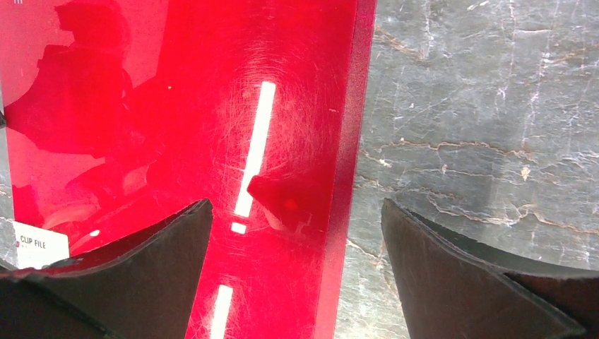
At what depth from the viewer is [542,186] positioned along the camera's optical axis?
5.11 inches

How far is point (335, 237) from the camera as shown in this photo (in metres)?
0.164

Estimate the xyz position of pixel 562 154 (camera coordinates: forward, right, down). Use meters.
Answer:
(0.126, 0.110, -0.007)

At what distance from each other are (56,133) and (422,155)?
0.245 metres

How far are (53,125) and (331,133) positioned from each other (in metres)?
0.203

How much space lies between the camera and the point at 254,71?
0.536 feet

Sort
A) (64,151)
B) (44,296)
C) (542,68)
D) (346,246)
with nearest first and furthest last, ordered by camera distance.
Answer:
(44,296)
(542,68)
(346,246)
(64,151)

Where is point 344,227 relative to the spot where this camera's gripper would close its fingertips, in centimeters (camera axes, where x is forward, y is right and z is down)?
(1.2, 2.6, 1.3)

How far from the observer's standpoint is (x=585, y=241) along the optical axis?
12.8 cm

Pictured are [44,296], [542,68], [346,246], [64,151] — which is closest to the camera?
[44,296]

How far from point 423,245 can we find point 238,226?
0.372ft

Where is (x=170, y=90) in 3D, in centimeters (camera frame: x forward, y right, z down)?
(18.2, -7.6, -4.8)

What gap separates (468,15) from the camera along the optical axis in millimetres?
129

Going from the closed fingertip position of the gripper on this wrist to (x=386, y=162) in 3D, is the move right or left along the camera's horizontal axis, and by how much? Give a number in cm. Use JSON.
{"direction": "right", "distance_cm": 4.4}

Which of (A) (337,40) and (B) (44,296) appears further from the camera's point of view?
(A) (337,40)

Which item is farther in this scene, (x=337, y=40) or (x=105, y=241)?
(x=105, y=241)

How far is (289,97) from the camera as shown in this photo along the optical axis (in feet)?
0.522

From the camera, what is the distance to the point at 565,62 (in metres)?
0.121

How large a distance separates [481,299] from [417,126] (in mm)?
91

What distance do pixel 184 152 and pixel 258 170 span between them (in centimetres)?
5.0

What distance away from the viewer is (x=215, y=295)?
196 millimetres

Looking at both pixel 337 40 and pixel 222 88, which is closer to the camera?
pixel 337 40

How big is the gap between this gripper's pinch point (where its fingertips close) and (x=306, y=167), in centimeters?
2.4

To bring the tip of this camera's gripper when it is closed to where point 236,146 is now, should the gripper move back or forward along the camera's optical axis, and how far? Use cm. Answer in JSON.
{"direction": "forward", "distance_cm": 2.4}

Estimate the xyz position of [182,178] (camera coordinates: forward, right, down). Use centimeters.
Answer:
(19.0, -7.2, 0.5)

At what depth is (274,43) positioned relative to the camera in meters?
0.157

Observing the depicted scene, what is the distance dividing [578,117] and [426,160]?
5.9cm
